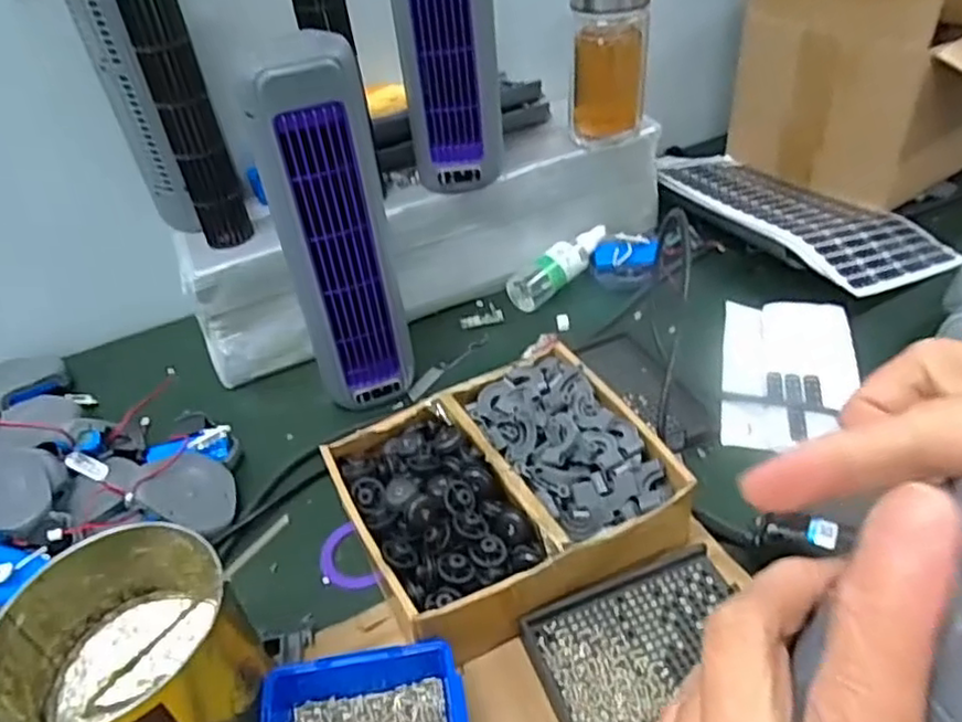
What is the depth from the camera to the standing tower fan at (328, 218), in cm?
55.7
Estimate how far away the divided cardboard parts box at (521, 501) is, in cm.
49.5
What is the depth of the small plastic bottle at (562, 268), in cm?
73.4
